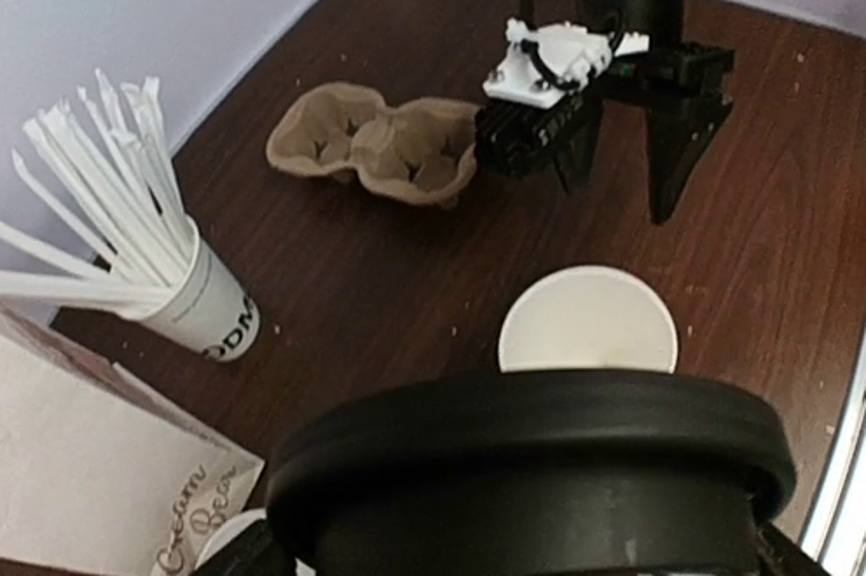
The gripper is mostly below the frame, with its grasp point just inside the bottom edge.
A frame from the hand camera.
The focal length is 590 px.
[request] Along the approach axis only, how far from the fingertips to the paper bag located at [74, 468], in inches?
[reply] 4.3 in from the fingertips.
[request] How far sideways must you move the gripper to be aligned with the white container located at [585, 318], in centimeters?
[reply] 3.8 cm to the right or so.
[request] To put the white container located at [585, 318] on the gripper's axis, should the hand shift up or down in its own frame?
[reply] Shift down.
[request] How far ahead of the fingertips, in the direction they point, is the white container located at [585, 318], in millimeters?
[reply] Estimated 198 mm.
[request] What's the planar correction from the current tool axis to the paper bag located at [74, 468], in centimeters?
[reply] Shift 23.3 cm to the left and 11.5 cm down.
